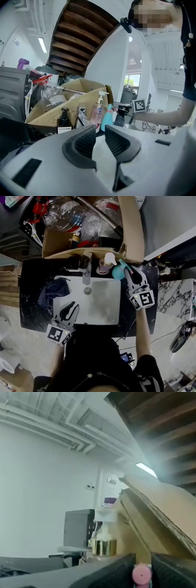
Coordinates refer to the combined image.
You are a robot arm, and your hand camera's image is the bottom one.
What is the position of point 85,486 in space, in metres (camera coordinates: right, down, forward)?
(-0.271, -0.074, 2.614)

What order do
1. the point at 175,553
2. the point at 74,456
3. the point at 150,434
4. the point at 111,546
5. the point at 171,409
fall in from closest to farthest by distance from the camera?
the point at 175,553 < the point at 111,546 < the point at 171,409 < the point at 150,434 < the point at 74,456

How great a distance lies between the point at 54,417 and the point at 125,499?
2.608 metres

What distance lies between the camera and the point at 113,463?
3.022 metres

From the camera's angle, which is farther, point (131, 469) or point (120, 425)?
point (131, 469)

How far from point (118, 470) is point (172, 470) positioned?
5.323 feet

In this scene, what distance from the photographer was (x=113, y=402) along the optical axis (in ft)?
4.821

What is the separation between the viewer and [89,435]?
2.161m

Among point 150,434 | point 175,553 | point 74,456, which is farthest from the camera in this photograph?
point 74,456

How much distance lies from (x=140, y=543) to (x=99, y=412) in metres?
1.953

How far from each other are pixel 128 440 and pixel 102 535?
2414 mm

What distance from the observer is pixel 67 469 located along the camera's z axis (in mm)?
2508

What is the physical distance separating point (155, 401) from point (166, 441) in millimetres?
566

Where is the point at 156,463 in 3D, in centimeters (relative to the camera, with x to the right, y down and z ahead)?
(96.2, -46.9, 174.6)

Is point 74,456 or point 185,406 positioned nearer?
point 185,406

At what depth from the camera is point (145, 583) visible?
74 millimetres

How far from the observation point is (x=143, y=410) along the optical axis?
1293mm

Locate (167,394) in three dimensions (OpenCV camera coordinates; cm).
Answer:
(69.1, -116.7, 97.5)

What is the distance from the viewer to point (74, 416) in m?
1.816

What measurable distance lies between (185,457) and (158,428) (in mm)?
601

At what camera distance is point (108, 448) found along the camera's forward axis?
250.9 centimetres

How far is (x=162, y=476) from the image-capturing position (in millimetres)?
1856

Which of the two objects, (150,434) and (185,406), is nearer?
(185,406)
